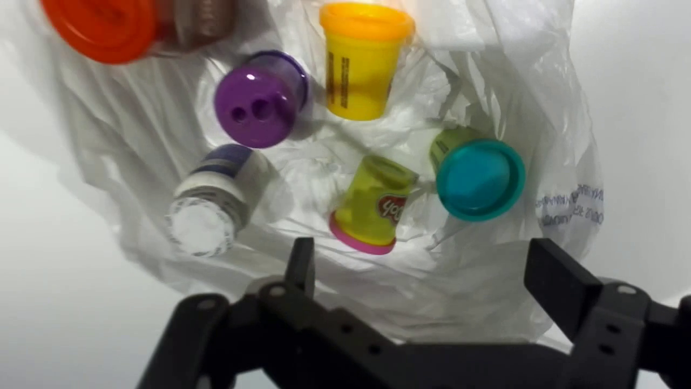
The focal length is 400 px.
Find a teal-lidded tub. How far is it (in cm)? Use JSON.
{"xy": [474, 176], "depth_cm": 22.8}
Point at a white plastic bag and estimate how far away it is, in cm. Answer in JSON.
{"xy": [469, 281], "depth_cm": 29.6}
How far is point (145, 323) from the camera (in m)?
0.399
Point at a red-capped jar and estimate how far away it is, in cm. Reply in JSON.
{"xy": [138, 27], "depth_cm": 14.8}
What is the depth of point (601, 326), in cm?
9.2
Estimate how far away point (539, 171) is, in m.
0.218
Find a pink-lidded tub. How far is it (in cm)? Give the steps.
Location: (372, 206)
Edge pixels: (354, 248), (391, 160)
Span in pixels = √((391 − 354)² + (248 − 160)²) = 95 px
True span ≈ 6.7 cm
Depth = focal length × true span ÷ span in pixels = 400 × 6.7 ÷ 95 = 28.2 cm
